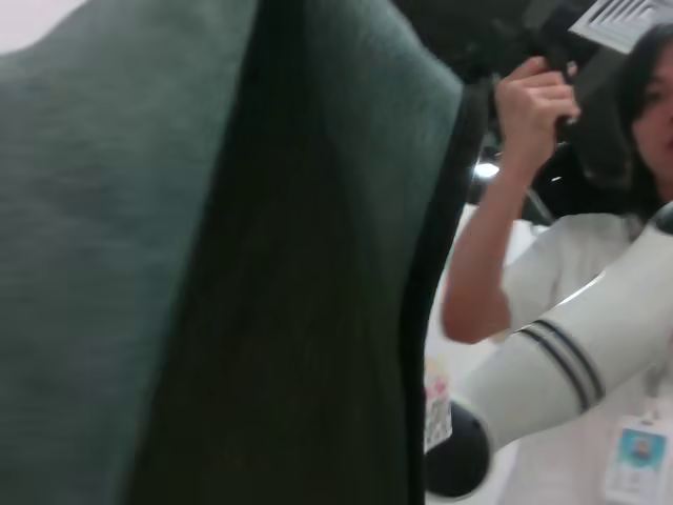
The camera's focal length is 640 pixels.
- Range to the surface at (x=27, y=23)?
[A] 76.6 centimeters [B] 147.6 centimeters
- A
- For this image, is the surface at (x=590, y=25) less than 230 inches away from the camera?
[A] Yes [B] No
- A
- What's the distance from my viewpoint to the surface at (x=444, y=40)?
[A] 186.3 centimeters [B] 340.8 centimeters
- B
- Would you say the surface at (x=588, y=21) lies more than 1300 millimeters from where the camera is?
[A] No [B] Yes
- B
